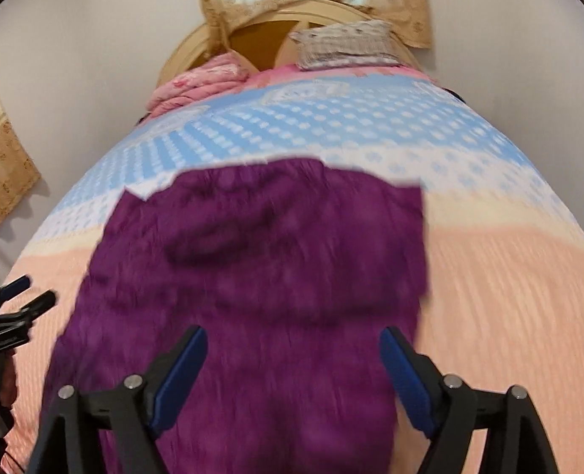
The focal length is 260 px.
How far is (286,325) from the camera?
212 millimetres

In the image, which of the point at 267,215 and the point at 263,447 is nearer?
the point at 263,447

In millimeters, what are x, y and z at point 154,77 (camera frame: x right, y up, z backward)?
(-1067, 1290, -1551)

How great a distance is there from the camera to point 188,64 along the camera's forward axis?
1451 millimetres

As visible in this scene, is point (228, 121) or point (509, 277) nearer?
point (509, 277)

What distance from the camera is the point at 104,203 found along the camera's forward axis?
55.0 cm

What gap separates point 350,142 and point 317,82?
25.68 inches

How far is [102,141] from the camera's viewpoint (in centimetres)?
173.4

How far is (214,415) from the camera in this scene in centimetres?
16.1

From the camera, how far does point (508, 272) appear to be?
210mm

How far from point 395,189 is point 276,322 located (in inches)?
8.38

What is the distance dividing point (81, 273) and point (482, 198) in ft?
2.26

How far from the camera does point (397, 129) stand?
1.609 ft

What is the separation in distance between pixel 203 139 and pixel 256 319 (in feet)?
1.96

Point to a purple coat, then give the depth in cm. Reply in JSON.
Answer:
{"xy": [256, 293], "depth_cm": 24.0}

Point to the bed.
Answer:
[531,310]

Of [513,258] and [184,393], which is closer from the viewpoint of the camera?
[184,393]

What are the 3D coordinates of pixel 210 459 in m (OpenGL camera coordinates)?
(-0.063, -0.166, -0.134)

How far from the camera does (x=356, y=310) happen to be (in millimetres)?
208
